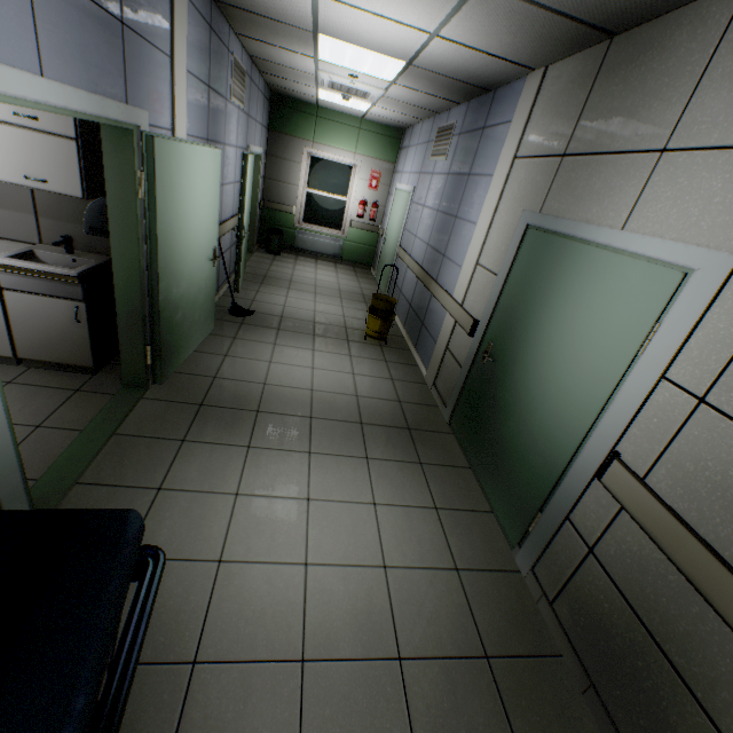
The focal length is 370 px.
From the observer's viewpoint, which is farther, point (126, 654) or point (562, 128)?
point (562, 128)

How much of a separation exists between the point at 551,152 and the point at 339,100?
5.50 metres

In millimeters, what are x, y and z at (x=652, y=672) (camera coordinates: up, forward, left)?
(-1374, 1644, -1281)

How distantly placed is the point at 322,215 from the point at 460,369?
6985mm

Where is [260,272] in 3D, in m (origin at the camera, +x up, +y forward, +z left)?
(1.92, 7.46, 2.16)

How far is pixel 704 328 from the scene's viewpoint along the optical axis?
164 cm

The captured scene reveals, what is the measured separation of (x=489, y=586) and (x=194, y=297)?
3653 mm

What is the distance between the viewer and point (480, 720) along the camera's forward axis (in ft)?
5.73

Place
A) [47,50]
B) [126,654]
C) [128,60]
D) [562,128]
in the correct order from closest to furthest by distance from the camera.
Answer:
[126,654]
[47,50]
[128,60]
[562,128]

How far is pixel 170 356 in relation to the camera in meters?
3.48

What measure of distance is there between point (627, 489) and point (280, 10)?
4.68 meters

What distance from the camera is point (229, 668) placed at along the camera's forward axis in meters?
1.71

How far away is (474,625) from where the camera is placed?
214cm

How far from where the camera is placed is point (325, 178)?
29.3 feet

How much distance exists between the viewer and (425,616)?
2.12m

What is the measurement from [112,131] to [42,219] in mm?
1405

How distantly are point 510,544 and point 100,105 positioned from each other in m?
3.79

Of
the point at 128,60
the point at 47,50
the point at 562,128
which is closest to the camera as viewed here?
the point at 47,50

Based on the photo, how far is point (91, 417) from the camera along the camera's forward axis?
290cm

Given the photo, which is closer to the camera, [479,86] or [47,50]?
[47,50]

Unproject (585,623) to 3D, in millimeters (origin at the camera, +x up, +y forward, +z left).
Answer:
(-1407, 2006, -1200)

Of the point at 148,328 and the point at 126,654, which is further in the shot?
the point at 148,328

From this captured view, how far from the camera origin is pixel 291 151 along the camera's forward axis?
27.7 ft
